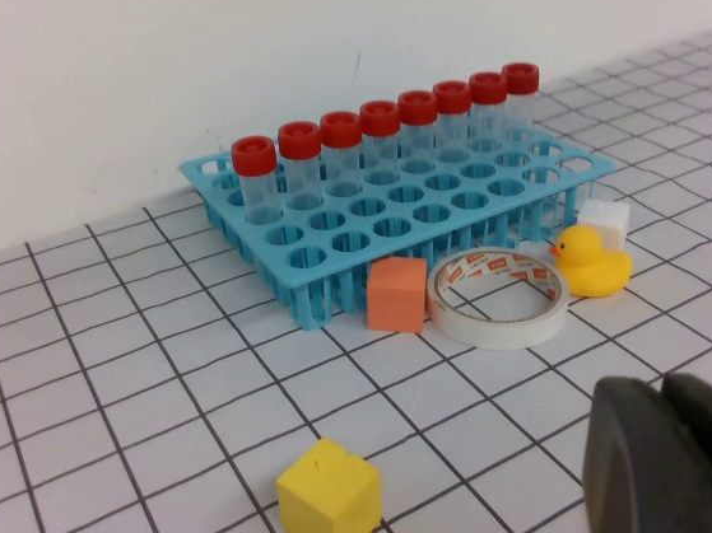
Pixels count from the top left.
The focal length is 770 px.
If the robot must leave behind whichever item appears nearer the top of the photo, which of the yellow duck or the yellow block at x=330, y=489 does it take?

the yellow block

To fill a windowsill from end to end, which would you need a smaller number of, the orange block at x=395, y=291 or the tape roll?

the tape roll

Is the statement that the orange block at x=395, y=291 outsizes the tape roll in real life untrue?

yes

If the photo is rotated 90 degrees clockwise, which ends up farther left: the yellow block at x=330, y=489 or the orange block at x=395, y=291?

the yellow block

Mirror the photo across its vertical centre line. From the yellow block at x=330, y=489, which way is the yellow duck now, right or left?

left

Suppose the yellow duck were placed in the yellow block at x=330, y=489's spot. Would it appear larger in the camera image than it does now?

yes

